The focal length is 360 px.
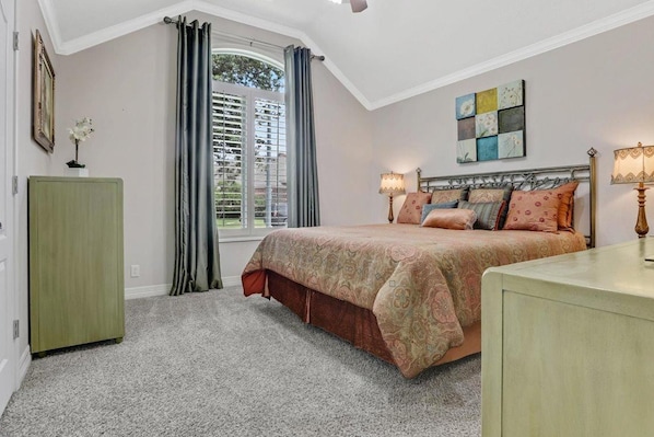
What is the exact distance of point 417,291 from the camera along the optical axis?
185 centimetres

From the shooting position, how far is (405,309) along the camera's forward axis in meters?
1.81

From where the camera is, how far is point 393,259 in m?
2.02

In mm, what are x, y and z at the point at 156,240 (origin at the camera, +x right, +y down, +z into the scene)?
(-1834, 235, 3899)

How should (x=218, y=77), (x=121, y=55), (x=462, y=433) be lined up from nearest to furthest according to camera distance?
(x=462, y=433) < (x=121, y=55) < (x=218, y=77)

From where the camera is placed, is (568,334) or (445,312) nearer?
(568,334)

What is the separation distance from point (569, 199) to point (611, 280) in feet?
9.45

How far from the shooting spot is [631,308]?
23.0 inches

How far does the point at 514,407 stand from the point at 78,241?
260 cm

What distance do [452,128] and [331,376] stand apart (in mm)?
3317

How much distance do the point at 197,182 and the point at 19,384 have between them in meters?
2.47

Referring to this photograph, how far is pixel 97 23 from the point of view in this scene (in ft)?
11.2

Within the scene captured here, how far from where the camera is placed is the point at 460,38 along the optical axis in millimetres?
3824

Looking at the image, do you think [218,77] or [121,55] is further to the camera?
[218,77]

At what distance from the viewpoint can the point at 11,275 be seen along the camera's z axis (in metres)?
1.85

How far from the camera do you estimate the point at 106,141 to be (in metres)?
3.64

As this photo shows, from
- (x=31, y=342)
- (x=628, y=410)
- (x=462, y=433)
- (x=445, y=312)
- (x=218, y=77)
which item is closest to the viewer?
(x=628, y=410)

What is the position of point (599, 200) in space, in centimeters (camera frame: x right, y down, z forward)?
(234, -15, 313)

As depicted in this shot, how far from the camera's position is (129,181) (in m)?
3.76

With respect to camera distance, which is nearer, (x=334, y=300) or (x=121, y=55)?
(x=334, y=300)

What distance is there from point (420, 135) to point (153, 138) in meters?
3.20

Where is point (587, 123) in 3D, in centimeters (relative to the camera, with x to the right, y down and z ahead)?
(228, -83, 319)

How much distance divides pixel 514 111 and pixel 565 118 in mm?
482
